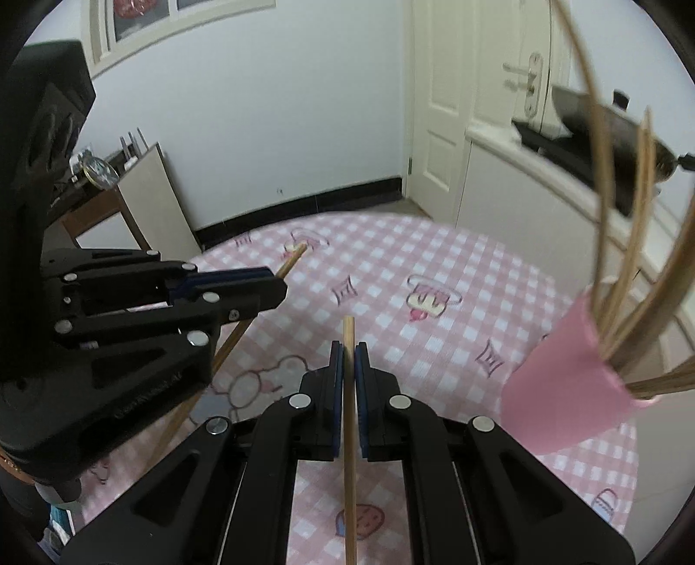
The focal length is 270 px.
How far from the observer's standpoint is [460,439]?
0.066 meters

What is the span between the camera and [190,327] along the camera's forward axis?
0.083m

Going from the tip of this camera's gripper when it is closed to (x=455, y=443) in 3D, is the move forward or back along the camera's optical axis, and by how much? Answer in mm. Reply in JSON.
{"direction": "back", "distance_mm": 65}

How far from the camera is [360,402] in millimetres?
83

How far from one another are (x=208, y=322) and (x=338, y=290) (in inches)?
6.66

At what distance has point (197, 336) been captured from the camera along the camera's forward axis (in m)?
0.075

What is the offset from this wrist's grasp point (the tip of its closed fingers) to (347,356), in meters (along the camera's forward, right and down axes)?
(-0.009, -0.001, -0.003)

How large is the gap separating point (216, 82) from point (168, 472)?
58.77 inches

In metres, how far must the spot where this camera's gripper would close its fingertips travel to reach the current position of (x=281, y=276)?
0.065

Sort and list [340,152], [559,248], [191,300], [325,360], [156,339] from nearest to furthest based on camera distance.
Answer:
1. [156,339]
2. [191,300]
3. [325,360]
4. [559,248]
5. [340,152]

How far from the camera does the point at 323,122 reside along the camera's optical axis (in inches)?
50.51

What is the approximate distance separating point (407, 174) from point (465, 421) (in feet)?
5.471

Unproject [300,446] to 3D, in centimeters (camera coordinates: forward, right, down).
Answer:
(6.7, -1.3, 4.7)

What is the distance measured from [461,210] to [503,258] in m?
0.304

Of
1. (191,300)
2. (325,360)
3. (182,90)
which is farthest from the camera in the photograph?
(182,90)

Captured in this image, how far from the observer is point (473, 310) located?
22.4 centimetres

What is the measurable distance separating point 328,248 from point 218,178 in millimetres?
1346

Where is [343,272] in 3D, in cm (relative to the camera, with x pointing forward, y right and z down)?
(26.8, -0.3, -1.1)

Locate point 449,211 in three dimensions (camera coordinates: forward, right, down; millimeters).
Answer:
(1329, 550, -382)

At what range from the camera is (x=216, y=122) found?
1.083 meters

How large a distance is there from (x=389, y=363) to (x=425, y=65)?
4.769 ft

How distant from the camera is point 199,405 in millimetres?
177

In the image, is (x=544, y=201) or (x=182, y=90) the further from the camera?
(x=182, y=90)

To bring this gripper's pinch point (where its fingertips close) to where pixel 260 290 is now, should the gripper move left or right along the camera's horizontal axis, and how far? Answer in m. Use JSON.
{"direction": "left", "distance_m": 0.043}

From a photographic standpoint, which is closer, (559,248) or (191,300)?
(191,300)

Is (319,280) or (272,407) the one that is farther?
(319,280)

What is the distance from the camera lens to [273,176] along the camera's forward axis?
1420 millimetres
